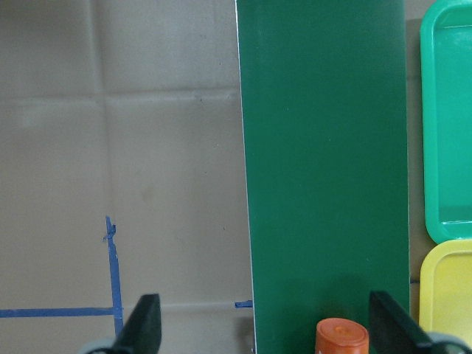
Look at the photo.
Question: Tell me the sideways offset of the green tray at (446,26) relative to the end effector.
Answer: 21.1 cm right

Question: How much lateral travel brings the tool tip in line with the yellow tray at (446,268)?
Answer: 22.7 cm right

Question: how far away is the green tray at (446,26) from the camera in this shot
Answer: 36.3 cm

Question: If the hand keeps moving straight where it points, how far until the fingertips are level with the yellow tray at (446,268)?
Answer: 22.3 cm

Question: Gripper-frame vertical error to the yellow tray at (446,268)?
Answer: 6.8 cm down

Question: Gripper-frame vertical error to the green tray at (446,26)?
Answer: 20.1 cm up

